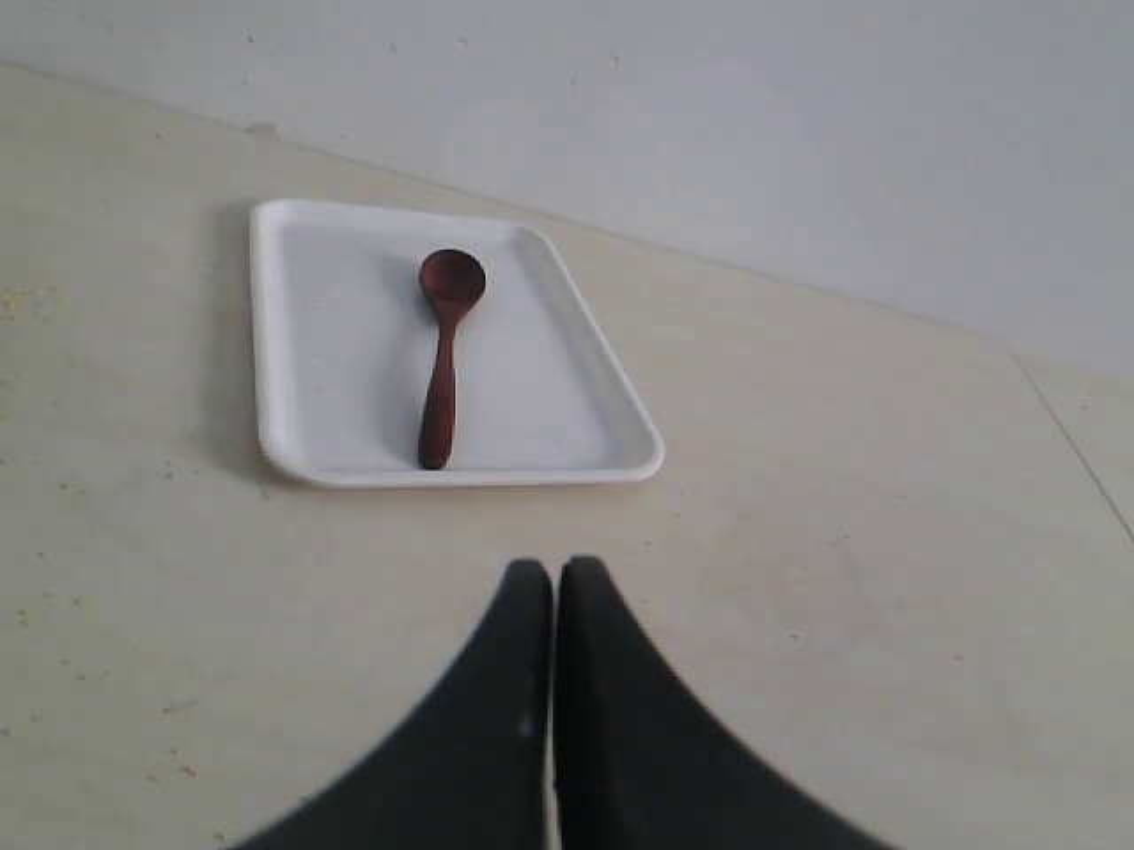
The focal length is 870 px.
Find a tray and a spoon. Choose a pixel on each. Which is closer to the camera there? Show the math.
Tray: at (344, 328), depth ≈ 47.8 cm
Spoon: at (450, 275), depth ≈ 52.7 cm
Depths: 47.8 < 52.7
Closer: tray
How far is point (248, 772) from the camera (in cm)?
27.5
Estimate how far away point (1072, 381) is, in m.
0.684
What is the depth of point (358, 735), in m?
0.294
